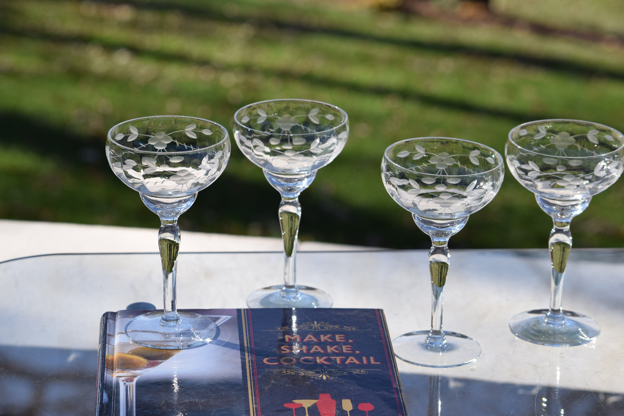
[request] Decide: the glass stem at (x=438, y=270) or the glass foot base at (x=172, y=333), larger in actual size.
[reply] the glass stem
[request] Longest visible extent of the clear crystal glassware at (x=168, y=196)? Roughly is fine.
[reply] about 16 centimetres
[request] Need depth of the glass stem at (x=438, y=270) from the camera. Roughly is fine.
[reply] about 79 centimetres
